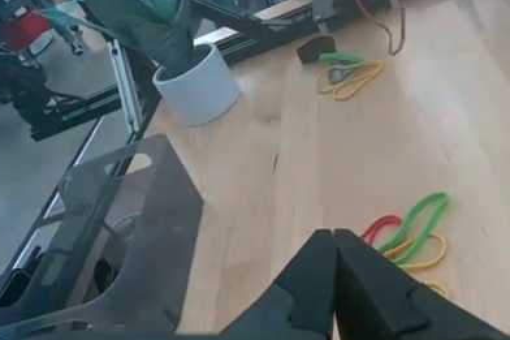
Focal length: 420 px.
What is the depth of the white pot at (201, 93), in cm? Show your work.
Physical span: about 9.4 cm
Edges: (168, 105), (228, 69)
Apparent span = sqrt((228 - 168)^2 + (105 - 69)^2) = 70 px
Distance = focal length * physical span / apparent span = 420 * 9.4 / 70 = 56.4 cm
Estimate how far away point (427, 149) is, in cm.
37.1
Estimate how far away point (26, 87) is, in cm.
77.1
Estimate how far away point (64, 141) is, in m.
3.46
